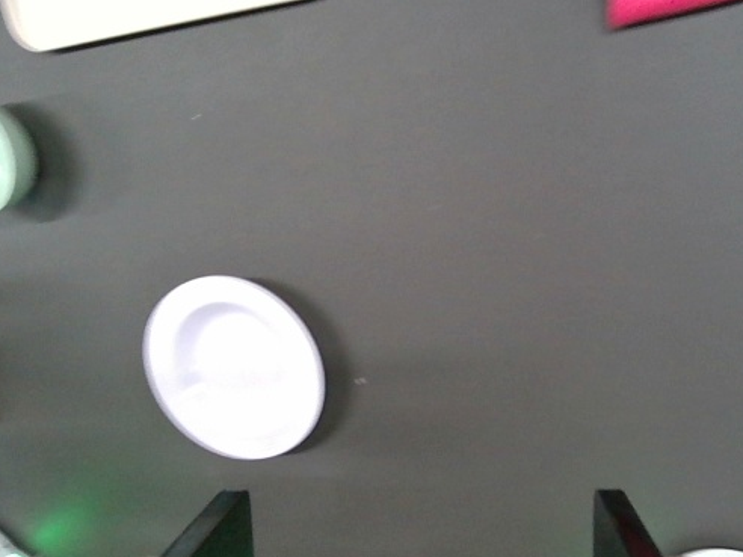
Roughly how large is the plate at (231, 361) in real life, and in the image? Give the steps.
Actual span ≈ 22.0 cm
Edges: (190, 281), (277, 455)
Span in pixels = √((277 - 190)² + (455 - 281)²) = 195 px
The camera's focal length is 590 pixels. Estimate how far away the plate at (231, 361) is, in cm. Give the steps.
Distance = focal length × actual span / span in pixels = 590 × 22.0 / 195 = 66.6 cm
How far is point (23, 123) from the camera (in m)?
0.671
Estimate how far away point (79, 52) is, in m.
0.630
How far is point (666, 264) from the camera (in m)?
0.554
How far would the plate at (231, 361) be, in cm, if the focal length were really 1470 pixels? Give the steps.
Distance = focal length × actual span / span in pixels = 1470 × 22.0 / 195 = 165.8 cm
